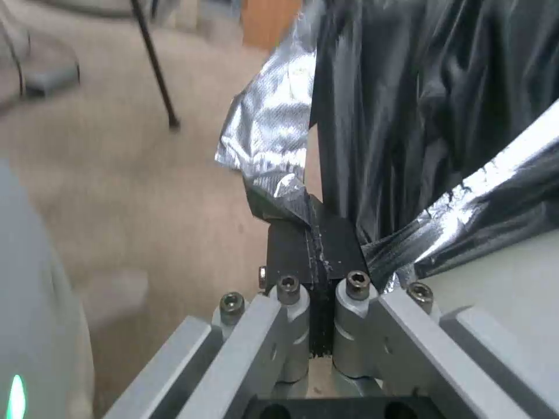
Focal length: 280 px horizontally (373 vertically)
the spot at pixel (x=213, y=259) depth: 54.9 centimeters
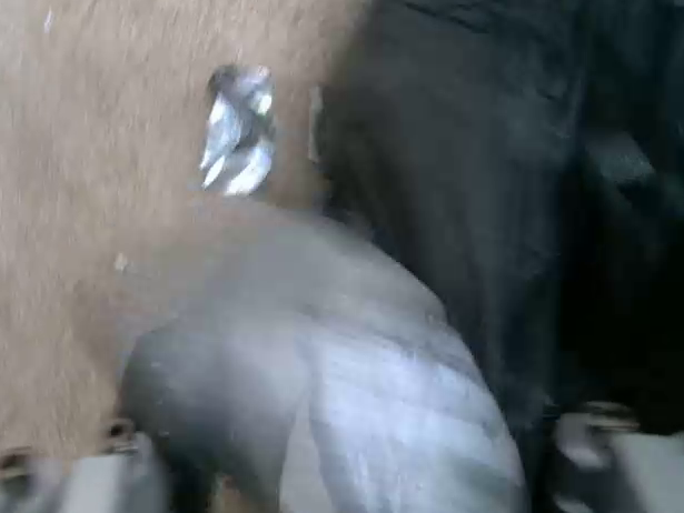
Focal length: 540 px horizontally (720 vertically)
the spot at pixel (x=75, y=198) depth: 34.4 centimeters
